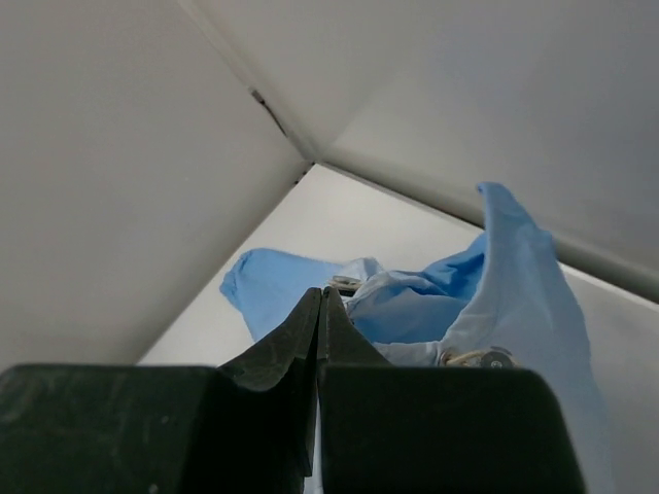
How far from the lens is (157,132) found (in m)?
0.739

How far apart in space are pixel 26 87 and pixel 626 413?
88.1cm

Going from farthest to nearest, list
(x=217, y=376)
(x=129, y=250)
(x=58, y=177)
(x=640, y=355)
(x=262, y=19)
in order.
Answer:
(x=129, y=250), (x=58, y=177), (x=262, y=19), (x=640, y=355), (x=217, y=376)

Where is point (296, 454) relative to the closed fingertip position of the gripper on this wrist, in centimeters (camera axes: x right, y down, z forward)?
(-0.2, 1.8, -7.9)

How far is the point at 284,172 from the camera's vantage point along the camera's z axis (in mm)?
926

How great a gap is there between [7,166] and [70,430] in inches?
31.35

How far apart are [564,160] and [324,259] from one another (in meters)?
0.445

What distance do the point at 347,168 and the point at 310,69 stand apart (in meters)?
0.297

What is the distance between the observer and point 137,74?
2.249 ft

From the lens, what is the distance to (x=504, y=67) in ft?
1.042

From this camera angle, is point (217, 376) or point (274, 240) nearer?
point (217, 376)

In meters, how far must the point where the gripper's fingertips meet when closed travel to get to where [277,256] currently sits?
0.630

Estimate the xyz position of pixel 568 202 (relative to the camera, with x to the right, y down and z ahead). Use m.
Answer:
(0.231, -0.042, 0.403)

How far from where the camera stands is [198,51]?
726mm

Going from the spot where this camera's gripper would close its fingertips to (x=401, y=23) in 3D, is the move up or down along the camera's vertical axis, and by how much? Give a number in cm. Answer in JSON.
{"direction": "up", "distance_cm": 21.6}

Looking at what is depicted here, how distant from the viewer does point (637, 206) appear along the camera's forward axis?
0.340 m

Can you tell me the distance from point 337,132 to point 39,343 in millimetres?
691

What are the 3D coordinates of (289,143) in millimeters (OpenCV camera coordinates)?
(-110, -225, 906)

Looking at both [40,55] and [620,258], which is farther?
[40,55]

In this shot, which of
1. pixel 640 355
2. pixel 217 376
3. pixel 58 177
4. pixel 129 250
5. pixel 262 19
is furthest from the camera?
pixel 129 250

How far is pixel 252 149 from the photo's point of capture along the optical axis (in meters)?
0.860

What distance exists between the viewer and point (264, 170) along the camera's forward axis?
35.20 inches

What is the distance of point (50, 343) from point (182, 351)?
10.03 inches

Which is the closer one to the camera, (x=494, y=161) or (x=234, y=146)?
(x=494, y=161)

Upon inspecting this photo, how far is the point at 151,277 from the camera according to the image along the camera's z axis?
0.842 meters

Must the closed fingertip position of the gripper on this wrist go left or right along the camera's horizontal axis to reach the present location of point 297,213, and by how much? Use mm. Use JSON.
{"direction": "left", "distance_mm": 81}

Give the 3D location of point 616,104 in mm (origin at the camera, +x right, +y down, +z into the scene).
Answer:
(191, -96, 275)
